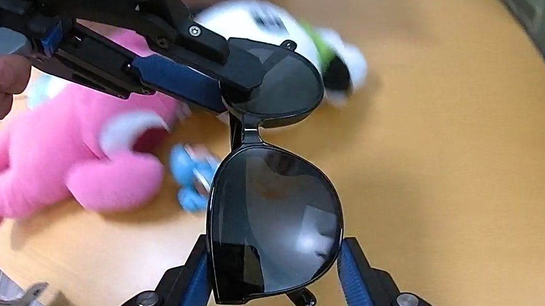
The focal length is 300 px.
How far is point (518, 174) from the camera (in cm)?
23.7
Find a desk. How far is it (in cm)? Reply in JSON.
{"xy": [445, 166], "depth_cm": 26.3}
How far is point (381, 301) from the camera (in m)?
0.075
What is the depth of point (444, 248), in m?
0.219
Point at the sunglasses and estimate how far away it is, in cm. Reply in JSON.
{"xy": [275, 215], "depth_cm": 11.3}
